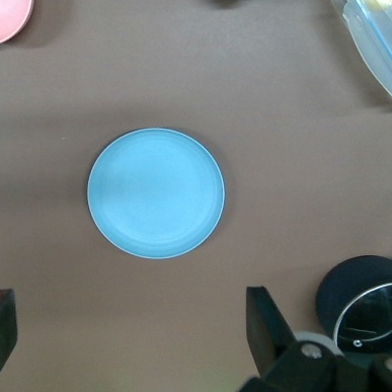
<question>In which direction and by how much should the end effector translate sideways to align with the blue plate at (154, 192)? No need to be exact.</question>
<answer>Right 1 centimeter.</answer>
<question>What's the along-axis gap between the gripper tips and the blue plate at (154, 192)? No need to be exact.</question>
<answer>~43 centimeters.</answer>
